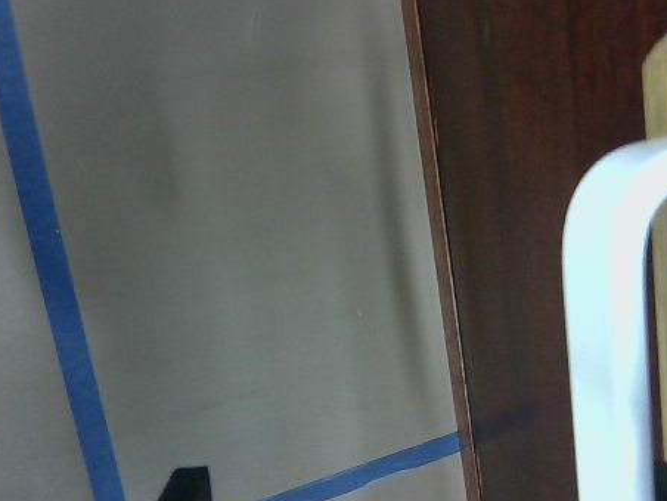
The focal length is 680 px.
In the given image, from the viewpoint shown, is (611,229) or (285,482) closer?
(611,229)

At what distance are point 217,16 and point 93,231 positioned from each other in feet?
0.283

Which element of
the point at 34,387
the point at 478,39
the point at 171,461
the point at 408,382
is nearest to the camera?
the point at 478,39

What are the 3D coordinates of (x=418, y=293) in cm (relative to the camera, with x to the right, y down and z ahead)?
(3.6, 1.8, 28.6)

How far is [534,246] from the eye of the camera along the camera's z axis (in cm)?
21.2

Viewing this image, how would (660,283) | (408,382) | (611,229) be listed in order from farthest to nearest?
1. (408,382)
2. (660,283)
3. (611,229)

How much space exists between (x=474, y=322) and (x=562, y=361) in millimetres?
55

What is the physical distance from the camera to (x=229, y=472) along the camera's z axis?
0.268 m

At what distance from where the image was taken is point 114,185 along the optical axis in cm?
23.8

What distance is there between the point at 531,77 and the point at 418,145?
3.37 inches

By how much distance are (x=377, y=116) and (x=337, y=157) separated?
0.92 inches

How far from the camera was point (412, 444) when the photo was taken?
29.5cm

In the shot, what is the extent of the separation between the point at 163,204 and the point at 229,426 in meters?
0.088

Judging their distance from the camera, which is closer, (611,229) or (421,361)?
(611,229)

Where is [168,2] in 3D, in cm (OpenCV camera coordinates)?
(-5.6, -8.5, 23.5)

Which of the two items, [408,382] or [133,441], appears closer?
[133,441]

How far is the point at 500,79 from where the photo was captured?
0.686 feet

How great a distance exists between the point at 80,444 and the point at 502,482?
0.161 m

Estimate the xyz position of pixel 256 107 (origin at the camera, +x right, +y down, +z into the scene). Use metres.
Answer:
(-0.028, -0.052, 0.250)

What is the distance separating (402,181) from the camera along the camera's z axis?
27.6cm

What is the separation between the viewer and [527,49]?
0.634 ft

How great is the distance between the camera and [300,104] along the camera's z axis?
0.841ft

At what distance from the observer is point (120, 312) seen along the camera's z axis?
0.245 m
